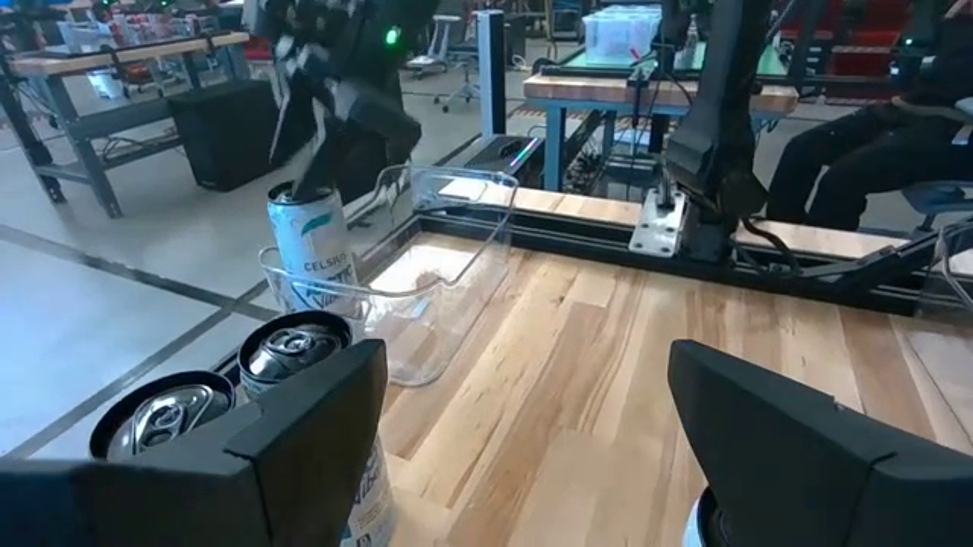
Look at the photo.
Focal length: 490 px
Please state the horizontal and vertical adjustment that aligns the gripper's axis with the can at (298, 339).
Left 0.106 metres and down 0.057 metres.
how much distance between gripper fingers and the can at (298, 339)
0.173 metres.
